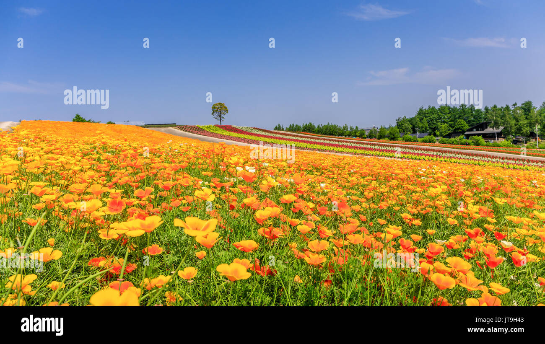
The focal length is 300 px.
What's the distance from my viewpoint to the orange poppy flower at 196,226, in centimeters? 44.8
